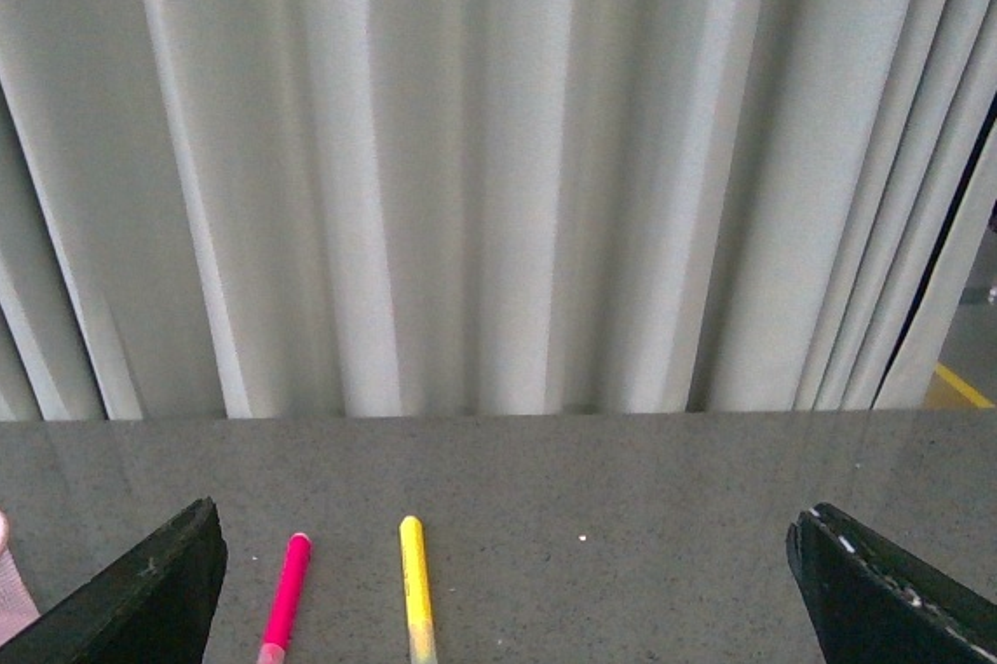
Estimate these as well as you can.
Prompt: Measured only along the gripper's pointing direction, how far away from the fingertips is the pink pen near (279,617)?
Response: 8.8 in.

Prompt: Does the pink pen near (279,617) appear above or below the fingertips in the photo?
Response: Below.

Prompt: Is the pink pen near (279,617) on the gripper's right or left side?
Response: Left.

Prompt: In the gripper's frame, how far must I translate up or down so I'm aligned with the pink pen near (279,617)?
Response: 11.3 in down.

